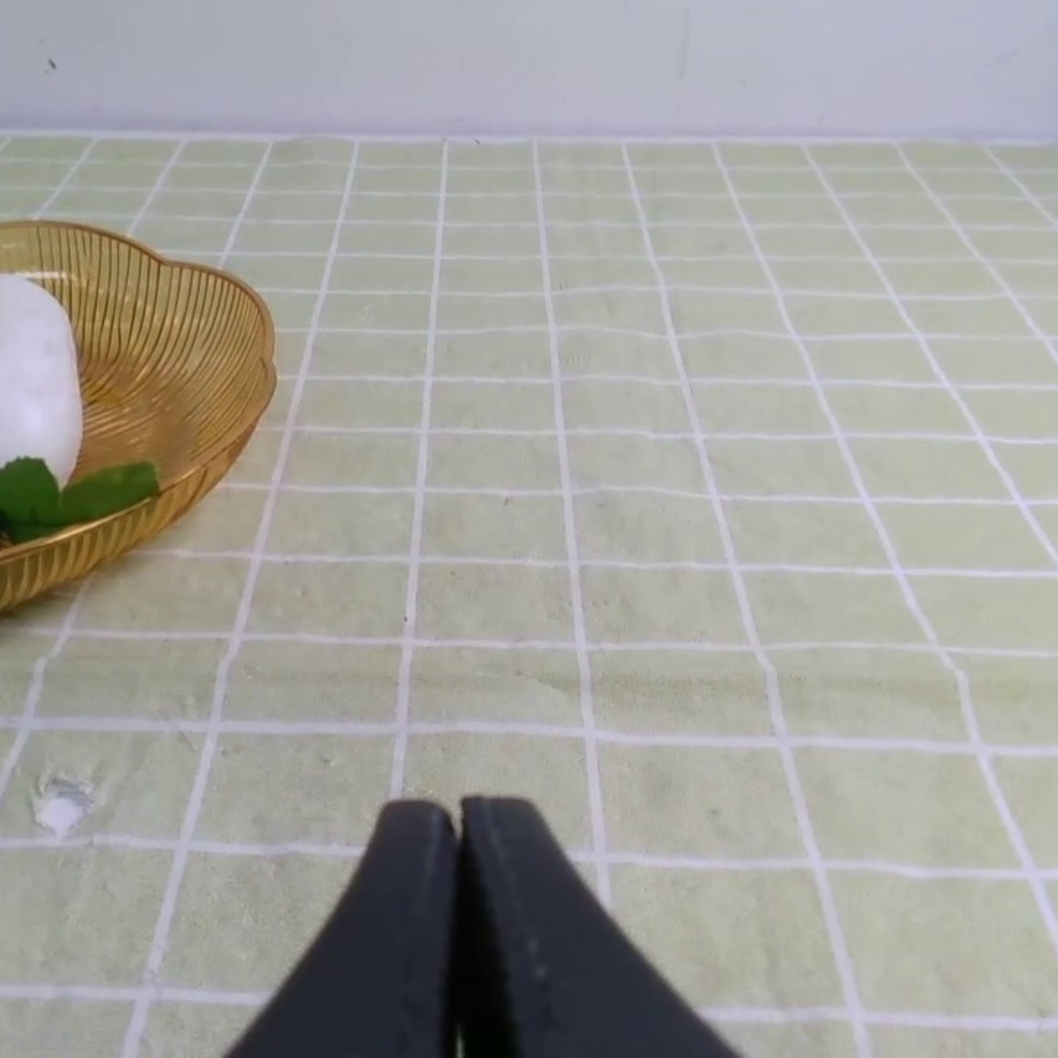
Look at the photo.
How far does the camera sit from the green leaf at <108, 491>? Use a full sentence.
Seen from the camera, the green leaf at <108, 491> lies at a depth of 36.9 cm.
